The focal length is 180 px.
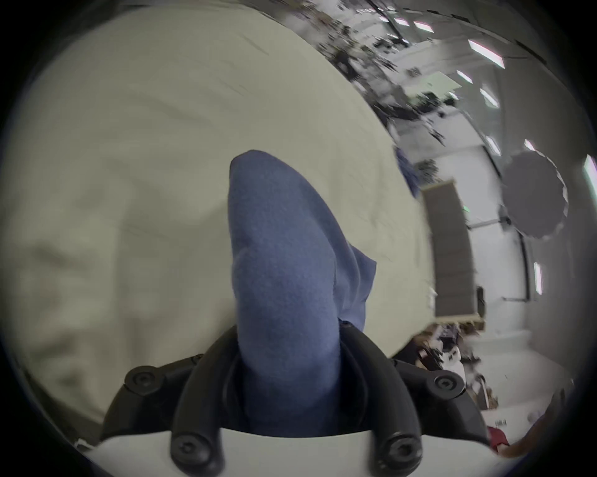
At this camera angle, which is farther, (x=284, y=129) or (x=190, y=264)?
(x=284, y=129)

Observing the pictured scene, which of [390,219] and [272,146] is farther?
[390,219]

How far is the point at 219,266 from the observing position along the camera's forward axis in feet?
0.468

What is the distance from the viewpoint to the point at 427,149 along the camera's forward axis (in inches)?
91.17

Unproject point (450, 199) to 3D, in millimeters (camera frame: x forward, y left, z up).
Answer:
(1123, -1298, 339)

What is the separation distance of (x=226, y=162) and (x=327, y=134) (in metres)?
0.251

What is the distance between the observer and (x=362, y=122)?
0.552 meters

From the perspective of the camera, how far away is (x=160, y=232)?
0.113 metres

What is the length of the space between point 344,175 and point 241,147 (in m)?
0.215

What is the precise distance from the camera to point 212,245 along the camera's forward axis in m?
0.142

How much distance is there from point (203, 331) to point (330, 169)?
0.299 meters

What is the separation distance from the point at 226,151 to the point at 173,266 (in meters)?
0.128

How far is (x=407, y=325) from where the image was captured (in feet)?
1.507

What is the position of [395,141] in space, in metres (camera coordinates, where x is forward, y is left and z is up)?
(2.243, -1.530, 1.550)

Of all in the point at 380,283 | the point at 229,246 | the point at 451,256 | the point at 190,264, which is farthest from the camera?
the point at 451,256

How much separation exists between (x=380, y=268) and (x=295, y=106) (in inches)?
14.60

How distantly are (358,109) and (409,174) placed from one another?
491 millimetres

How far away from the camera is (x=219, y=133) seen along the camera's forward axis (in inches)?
6.40

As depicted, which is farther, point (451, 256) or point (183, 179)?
point (451, 256)

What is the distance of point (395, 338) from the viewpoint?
15.00 inches

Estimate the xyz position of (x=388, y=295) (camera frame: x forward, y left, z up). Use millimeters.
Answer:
(366, -209, -131)

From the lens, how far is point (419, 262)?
67.9 cm

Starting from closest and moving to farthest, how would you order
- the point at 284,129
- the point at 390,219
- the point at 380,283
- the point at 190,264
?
1. the point at 190,264
2. the point at 284,129
3. the point at 380,283
4. the point at 390,219
